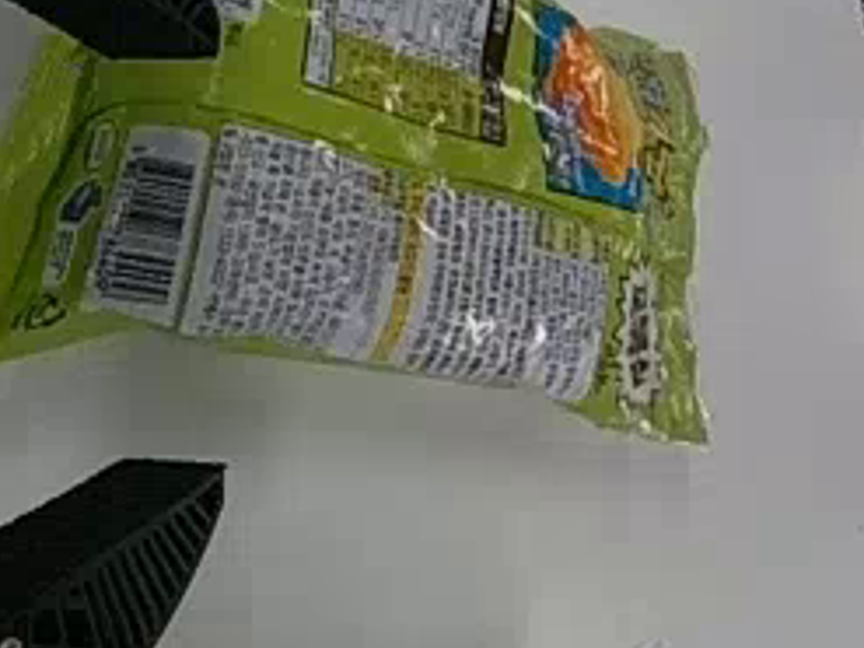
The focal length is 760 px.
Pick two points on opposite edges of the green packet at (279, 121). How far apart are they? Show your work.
Actual span ≈ 22.6 cm
Opposite edges: (24, 94), (695, 167)
Apparent span = √((695 - 24)² + (167 - 94)²) = 675 px
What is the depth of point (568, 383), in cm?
24.2
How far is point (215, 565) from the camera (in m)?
0.211
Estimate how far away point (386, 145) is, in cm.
21.4
